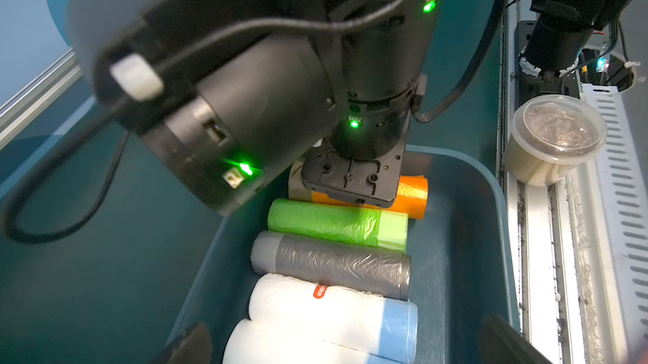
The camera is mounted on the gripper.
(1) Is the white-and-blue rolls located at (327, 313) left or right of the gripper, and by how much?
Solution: left 1.0 centimetres
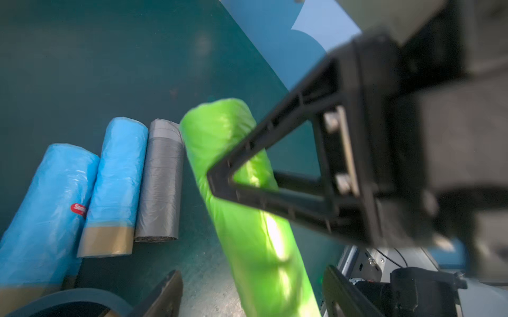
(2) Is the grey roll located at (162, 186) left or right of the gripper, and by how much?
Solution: left 10.5 centimetres
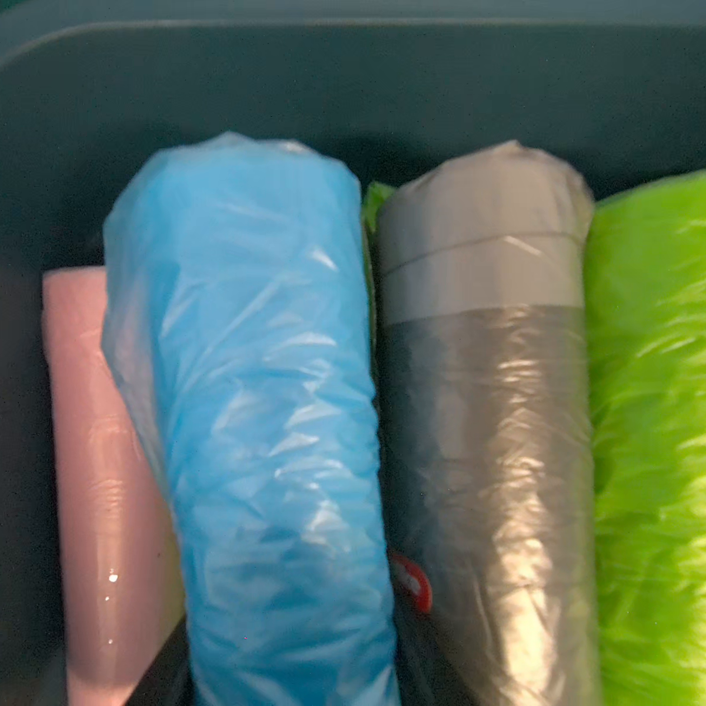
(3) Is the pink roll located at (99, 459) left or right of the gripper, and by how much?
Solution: left 5.5 centimetres
